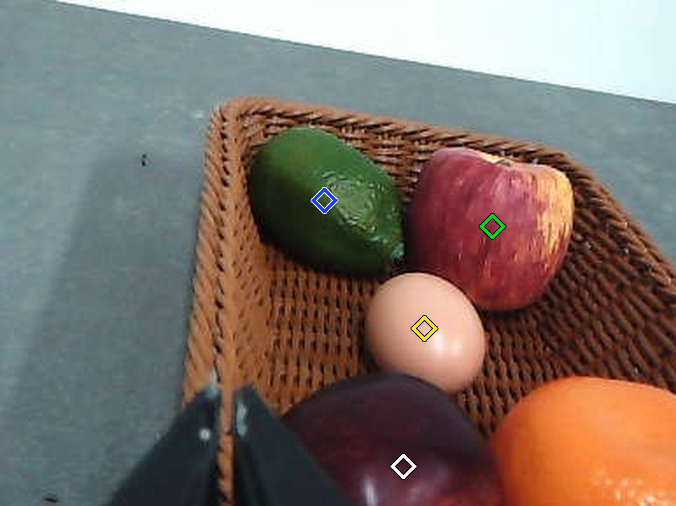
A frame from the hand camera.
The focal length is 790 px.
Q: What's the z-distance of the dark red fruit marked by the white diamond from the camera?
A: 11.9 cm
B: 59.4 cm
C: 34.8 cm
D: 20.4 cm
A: D: 20.4 cm
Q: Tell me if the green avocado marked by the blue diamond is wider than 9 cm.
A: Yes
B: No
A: B: No
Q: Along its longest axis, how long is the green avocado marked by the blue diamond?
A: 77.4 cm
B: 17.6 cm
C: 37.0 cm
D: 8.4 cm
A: D: 8.4 cm
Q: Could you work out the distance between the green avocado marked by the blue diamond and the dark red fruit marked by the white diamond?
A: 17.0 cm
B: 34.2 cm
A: A: 17.0 cm
